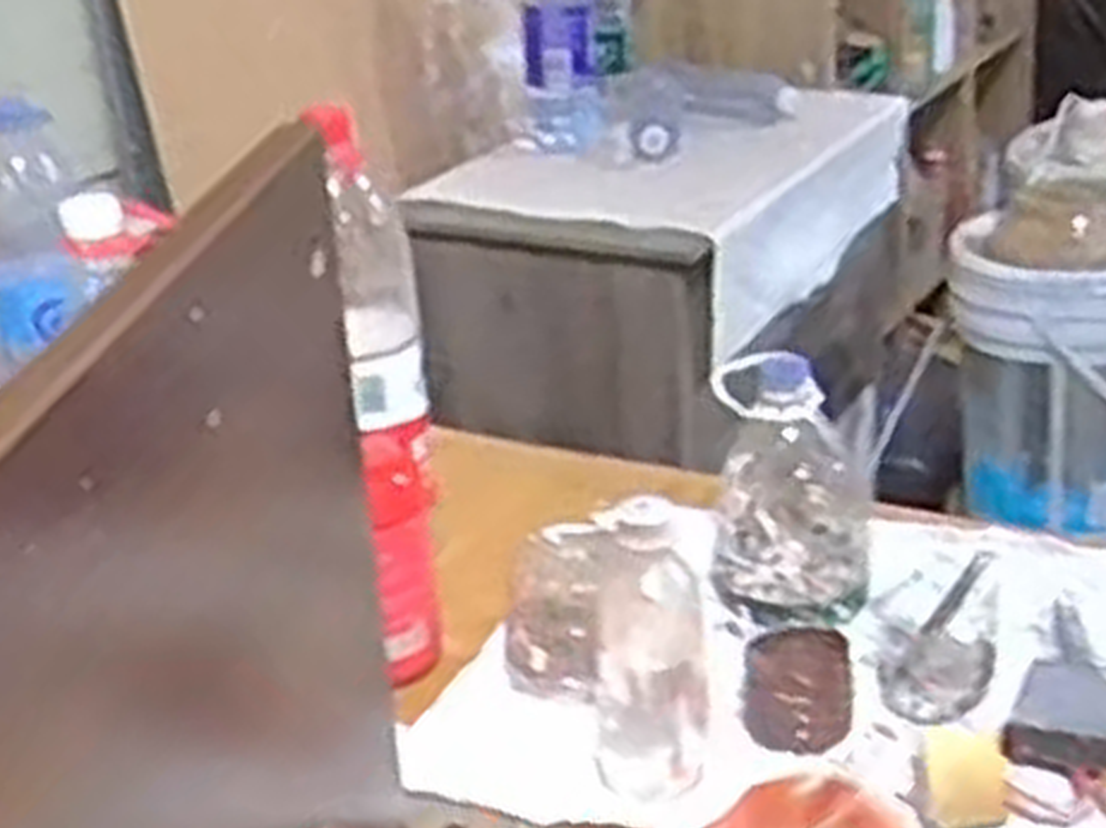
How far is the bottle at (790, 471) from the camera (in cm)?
107.5
